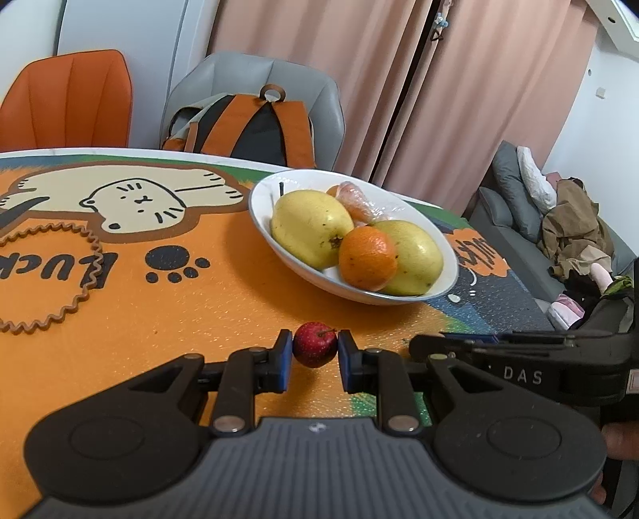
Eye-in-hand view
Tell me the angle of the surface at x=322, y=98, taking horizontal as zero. ~54 degrees
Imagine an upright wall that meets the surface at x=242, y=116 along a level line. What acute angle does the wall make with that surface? ~58 degrees
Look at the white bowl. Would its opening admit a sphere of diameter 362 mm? no
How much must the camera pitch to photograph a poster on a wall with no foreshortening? ~35 degrees
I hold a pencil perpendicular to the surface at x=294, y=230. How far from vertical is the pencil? ~66 degrees
